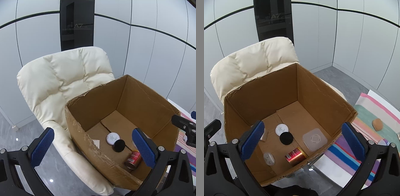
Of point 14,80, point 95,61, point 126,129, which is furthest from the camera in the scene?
point 14,80

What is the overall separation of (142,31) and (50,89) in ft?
4.785

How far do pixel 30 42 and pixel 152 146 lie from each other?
85.7 cm

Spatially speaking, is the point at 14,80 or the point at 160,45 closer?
the point at 14,80

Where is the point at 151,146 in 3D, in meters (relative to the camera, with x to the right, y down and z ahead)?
(0.050, 0.043, 0.066)

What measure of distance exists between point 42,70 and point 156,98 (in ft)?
1.524

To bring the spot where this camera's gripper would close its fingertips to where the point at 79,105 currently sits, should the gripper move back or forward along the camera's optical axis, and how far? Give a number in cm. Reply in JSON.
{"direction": "forward", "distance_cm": 12.5}

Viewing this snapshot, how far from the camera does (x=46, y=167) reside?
1.740ft

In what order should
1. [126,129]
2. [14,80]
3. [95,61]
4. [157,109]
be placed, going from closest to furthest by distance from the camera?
1. [157,109]
2. [126,129]
3. [95,61]
4. [14,80]

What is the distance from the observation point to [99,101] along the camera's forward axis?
322 mm

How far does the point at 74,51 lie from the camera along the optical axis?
1.404 ft

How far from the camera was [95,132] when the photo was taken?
388 mm

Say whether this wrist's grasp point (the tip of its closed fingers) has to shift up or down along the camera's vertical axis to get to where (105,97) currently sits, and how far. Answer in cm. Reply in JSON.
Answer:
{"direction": "up", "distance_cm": 4.0}

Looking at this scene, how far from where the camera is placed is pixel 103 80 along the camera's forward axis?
51.9 cm

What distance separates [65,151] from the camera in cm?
22.1

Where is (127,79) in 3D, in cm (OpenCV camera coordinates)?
(12.6, -8.0, 38.0)

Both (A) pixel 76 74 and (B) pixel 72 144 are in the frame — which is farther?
(A) pixel 76 74

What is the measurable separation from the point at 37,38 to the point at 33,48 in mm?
92

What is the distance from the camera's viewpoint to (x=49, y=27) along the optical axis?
0.514 meters

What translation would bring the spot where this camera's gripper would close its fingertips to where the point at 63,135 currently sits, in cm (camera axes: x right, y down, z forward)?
(-10.5, 8.5, 14.3)

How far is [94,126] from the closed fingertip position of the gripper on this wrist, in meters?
0.293

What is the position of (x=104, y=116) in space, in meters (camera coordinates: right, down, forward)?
(0.034, 0.089, 0.442)

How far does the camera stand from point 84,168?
0.604ft

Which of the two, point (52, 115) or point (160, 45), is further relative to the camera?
point (160, 45)

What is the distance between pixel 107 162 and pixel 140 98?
1.016 feet

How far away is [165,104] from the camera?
28.4 centimetres

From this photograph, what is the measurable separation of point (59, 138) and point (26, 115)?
2.723ft
